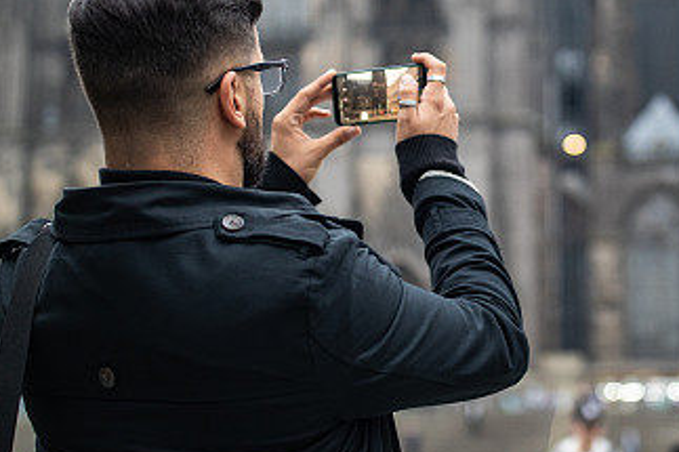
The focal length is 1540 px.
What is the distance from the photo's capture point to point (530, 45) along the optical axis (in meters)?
35.1

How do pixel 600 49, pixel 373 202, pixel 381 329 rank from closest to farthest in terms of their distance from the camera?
pixel 381 329 → pixel 373 202 → pixel 600 49

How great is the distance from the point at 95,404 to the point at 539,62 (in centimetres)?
3600

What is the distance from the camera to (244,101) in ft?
6.01

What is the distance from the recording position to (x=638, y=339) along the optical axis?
38349 millimetres

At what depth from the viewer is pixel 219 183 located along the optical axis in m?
1.77

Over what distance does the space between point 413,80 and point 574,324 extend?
38.3 m

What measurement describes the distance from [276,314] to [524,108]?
3257 centimetres

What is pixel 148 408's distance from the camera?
5.50 ft

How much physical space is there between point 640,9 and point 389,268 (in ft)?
132

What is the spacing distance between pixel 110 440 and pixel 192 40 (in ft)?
1.49

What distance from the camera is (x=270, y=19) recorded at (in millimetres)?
34685

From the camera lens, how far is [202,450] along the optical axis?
1663 mm

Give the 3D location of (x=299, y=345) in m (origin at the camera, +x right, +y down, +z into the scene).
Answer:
(-0.04, 0.13, 1.63)

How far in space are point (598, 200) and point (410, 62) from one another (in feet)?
121

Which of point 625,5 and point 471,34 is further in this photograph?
point 625,5

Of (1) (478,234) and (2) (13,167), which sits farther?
(2) (13,167)

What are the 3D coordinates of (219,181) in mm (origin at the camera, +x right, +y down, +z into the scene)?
(-138, -52, 1820)

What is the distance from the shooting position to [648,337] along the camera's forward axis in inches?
1506

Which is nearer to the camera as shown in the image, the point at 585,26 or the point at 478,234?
the point at 478,234

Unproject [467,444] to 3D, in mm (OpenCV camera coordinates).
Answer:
(2267, 3866, 27210)

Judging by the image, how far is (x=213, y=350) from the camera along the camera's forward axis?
1633 millimetres

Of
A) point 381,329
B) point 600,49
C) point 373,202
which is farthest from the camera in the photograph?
point 600,49
